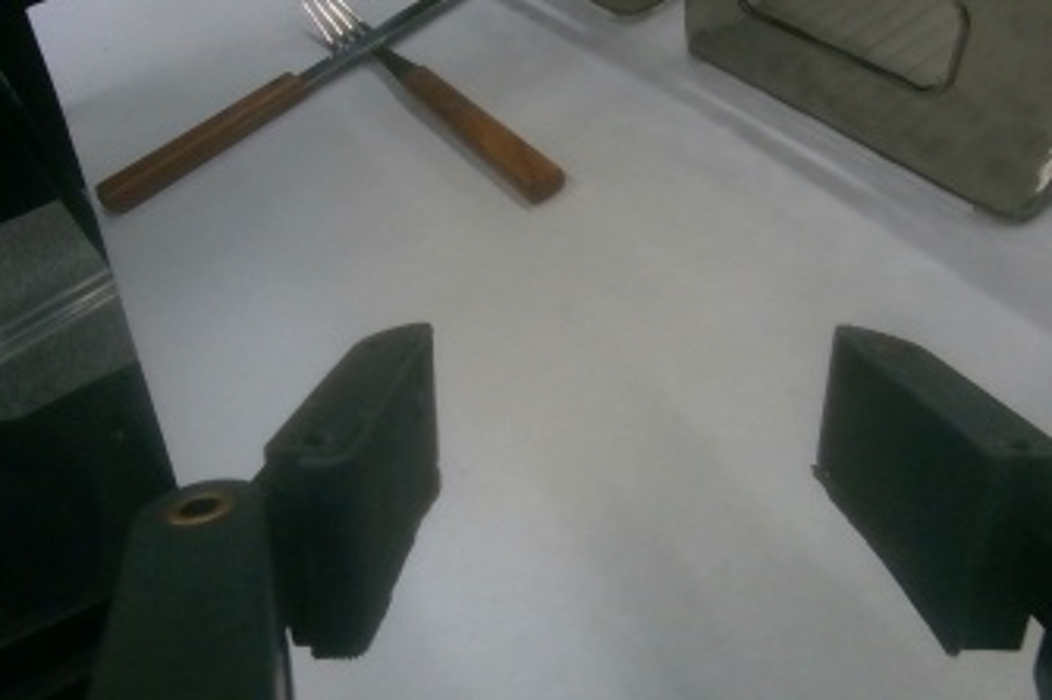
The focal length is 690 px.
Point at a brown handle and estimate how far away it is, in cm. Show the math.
Location: (146, 177)
Endpoints: (104, 203), (304, 83)
Size in the image = sqrt((304 - 104)^2 + (203 - 83)^2) = 233 px
Real size: about 9.7 cm
Distance = focal length * real size / size in the image = 690 * 9.7 / 233 = 28.7 cm
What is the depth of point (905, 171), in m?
0.225
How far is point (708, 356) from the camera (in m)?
0.196
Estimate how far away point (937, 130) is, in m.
0.204
